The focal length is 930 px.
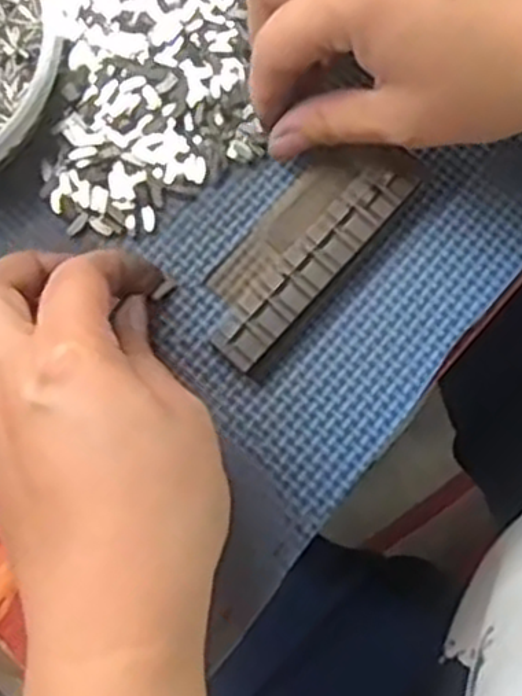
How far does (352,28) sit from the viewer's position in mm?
273

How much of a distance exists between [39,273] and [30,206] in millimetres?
39

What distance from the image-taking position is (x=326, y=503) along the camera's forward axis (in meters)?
0.321

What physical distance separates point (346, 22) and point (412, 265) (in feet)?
0.316

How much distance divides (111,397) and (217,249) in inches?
3.79

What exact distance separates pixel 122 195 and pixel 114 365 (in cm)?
9.4

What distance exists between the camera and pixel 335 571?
492 millimetres

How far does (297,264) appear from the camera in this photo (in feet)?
1.063

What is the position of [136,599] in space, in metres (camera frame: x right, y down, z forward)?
(-0.033, 0.066, 0.253)

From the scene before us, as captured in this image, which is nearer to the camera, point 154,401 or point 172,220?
point 154,401

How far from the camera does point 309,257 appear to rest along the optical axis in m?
0.324

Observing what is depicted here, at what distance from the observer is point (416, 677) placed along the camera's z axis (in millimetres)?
459

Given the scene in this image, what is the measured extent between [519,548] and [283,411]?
0.136 meters

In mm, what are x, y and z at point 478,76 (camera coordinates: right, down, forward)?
(65, -81, 267)

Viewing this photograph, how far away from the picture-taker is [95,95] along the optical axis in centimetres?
34.5

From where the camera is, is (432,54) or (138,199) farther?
(138,199)

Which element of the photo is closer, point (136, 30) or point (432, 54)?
point (432, 54)

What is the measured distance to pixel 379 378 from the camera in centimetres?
33.1

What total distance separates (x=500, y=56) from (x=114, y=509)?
16.9cm

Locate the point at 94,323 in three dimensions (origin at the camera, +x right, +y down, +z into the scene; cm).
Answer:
(-5.0, -0.8, 27.9)

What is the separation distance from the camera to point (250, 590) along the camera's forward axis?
0.318m
